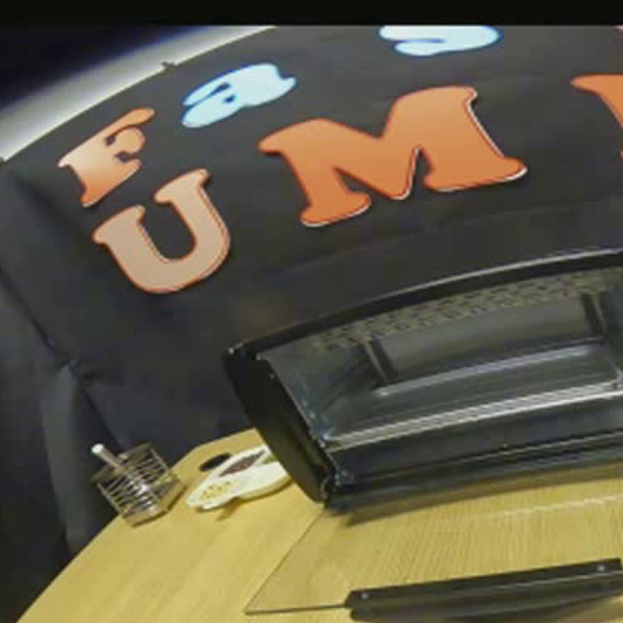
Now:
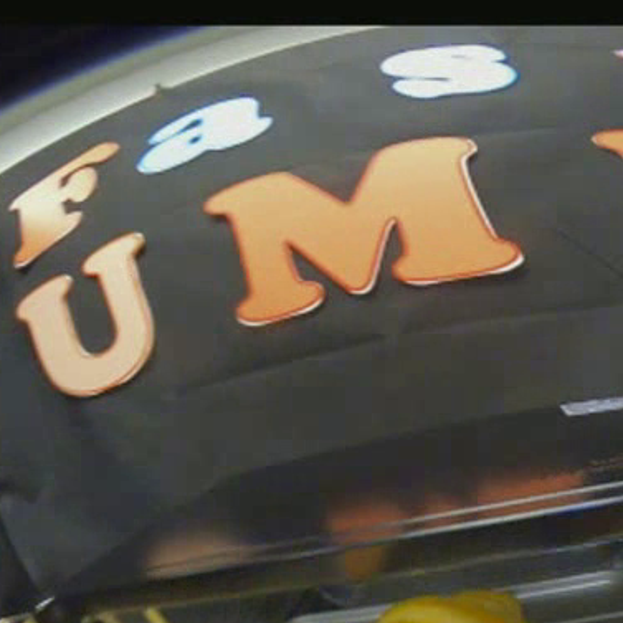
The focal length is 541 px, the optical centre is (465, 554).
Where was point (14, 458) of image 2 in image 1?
[100, 352]
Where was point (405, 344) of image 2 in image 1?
[440, 233]
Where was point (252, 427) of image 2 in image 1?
[317, 305]
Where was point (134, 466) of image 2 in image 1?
[215, 348]
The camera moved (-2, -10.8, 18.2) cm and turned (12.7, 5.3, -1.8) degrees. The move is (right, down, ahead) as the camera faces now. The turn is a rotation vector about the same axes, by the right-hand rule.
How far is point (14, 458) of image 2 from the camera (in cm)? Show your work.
Match in image 1: (100, 352)
Lens distortion: too large to triangulate
Estimated depth ≈ 77.0 cm
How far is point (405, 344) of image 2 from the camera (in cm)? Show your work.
Match in image 1: (440, 233)
Lens distortion: too large to triangulate
Estimated depth ≈ 66.7 cm
